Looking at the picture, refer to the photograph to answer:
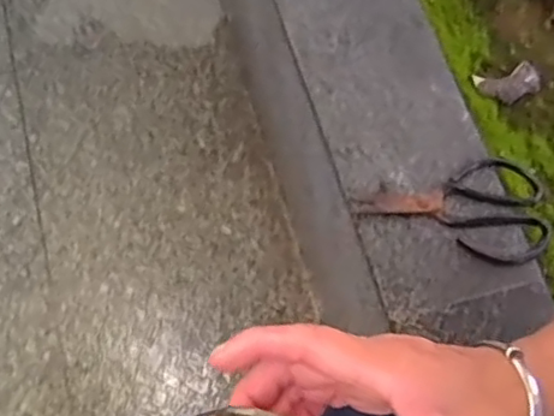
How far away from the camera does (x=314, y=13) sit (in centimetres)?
77.1

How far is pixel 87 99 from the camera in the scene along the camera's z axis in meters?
1.17

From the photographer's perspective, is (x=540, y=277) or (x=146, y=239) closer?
(x=540, y=277)

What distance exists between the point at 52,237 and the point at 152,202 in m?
0.16

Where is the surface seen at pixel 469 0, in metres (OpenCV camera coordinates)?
(0.216, -0.234, 0.812)

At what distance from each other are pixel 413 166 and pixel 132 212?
535 mm

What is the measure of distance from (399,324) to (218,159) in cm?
56.6

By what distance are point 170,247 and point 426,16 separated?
513mm

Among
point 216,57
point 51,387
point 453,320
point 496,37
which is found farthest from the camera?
point 216,57

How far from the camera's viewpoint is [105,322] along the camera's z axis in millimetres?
1021

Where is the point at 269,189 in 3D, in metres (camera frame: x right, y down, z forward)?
(-0.011, -0.029, 1.114)

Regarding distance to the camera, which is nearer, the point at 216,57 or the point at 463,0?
the point at 463,0

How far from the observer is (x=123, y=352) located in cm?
100.3

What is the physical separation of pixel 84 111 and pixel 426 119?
2.107ft

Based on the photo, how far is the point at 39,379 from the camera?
985 mm

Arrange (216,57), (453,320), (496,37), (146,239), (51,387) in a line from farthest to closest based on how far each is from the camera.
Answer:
(216,57) → (146,239) → (51,387) → (496,37) → (453,320)

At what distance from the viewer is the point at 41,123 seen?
1.15 metres

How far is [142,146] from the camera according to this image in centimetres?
113.7

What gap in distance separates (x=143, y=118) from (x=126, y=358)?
1.300 feet

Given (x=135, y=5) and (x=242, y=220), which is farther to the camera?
(x=135, y=5)

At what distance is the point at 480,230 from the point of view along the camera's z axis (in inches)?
26.71

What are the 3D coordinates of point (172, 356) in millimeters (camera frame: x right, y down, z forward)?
(-148, 211, 1004)

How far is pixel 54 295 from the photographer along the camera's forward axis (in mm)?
1033
